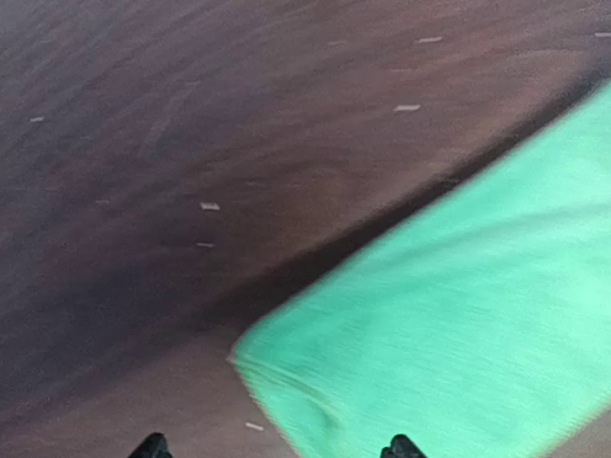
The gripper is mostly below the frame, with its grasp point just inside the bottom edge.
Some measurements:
Would the green towel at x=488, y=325 remain out ahead of the end effector after it moves 170 millimeters forward?
Answer:
No.
I need to line up with the green towel. How far sideways, in mm?
Answer:
right: 109
